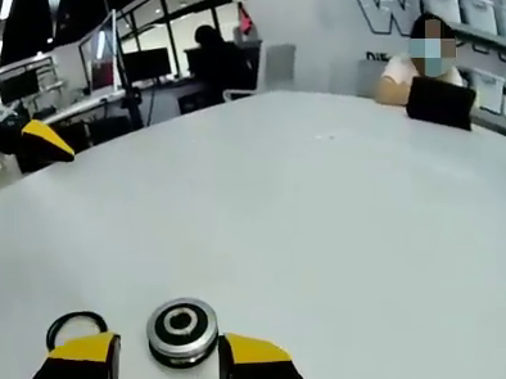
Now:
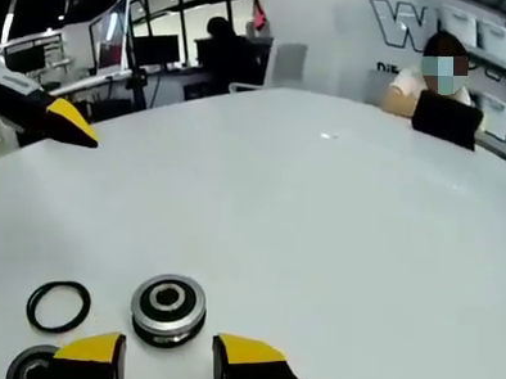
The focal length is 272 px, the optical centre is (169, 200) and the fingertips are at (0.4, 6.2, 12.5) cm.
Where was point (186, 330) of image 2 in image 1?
[200, 351]
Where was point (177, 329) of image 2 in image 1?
[192, 351]
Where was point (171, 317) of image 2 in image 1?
[185, 341]
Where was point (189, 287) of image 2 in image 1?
[201, 309]
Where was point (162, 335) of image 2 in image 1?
[178, 357]
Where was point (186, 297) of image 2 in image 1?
[199, 320]
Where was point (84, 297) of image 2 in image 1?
[100, 325]
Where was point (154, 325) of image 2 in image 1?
[170, 349]
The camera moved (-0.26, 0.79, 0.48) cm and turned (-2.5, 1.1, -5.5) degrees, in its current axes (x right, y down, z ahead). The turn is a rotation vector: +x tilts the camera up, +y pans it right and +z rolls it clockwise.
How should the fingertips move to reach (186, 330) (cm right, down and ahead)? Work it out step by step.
In image 1: (200, 351)
Lens distortion: too large to triangulate
Depth by eye ~ 13.4 cm
Right of the camera ~ 0.9 cm
Down from the camera ~ 7.0 cm
From the fingertips = (right, down, depth) - fingertips = (0.9, 7.0, 13.4) - (0.4, 6.2, 12.5) = (0.5, 0.8, 0.9) cm
Would the fingertips close on that exact spot? maybe
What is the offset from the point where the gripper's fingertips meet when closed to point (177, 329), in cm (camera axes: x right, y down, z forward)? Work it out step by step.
In image 1: (192, 351)
Lens distortion: too large to triangulate
Depth by eye ~ 13.1 cm
Right of the camera ~ 0.4 cm
Down from the camera ~ 6.7 cm
From the fingertips = (right, down, depth) - fingertips = (0.4, 6.7, 13.1) - (0.4, 6.2, 12.5) = (0.0, 0.5, 0.6) cm
Would the fingertips close on that exact spot? maybe
